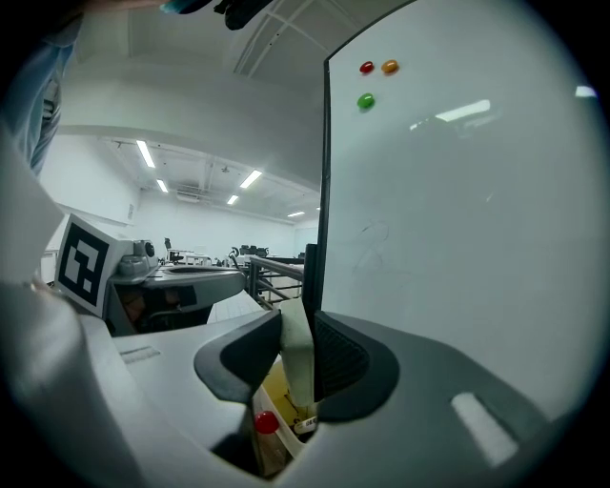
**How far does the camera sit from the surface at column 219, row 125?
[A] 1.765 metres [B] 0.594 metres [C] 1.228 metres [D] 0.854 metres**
C

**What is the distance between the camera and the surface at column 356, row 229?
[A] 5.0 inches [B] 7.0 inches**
B

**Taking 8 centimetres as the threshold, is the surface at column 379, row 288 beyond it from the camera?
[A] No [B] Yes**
B

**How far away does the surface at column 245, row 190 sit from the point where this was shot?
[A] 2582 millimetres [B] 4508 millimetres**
B

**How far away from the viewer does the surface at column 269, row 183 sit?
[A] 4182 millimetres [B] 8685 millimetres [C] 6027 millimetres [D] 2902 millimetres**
A

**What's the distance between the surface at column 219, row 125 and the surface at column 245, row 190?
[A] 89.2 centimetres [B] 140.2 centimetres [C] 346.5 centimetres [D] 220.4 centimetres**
C

